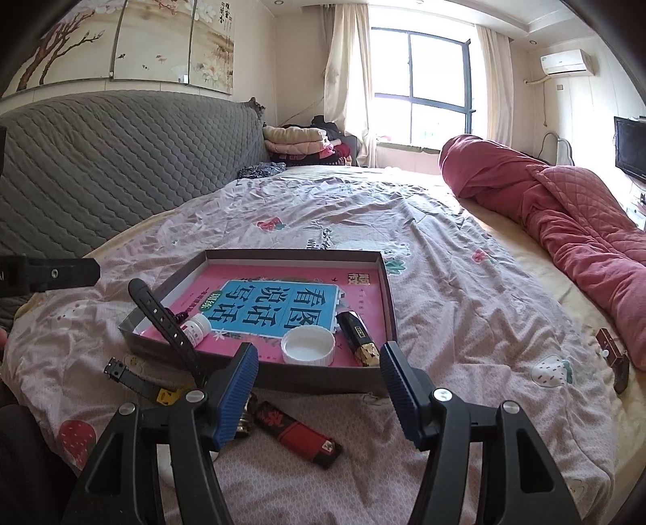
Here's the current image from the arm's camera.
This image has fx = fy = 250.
Depth comparison between pixel [237, 141] and pixel [389, 80]: which is farther? pixel [389, 80]
What is the direct line distance between pixel [437, 389] and pixel [237, 141] (millimetres)? No need to be exact. Just the number. 1653
Compute the depth of pixel [132, 181] in camera coordinates. Report lengths in millimetres. No need to be exact. Just the number. 639
Camera-to-pixel [153, 397] range (millimetres)? No need to be exact. Just the number. 177
Which is nearer to the camera, would you say: pixel [367, 442] or pixel [321, 80]? pixel [367, 442]
I want to know how far pixel [321, 80] is from pixel [389, 80]. Report lengths in millimetres. No need to be exact. Just the number. 1148
Straight-line distance, pixel [367, 442] to pixel [153, 397] (millimetres)? No need to be exact. Just the number. 196
Compute the depth of pixel [437, 389] in camera coordinates. Report lengths in millimetres. No need to be exact. Just the number. 75
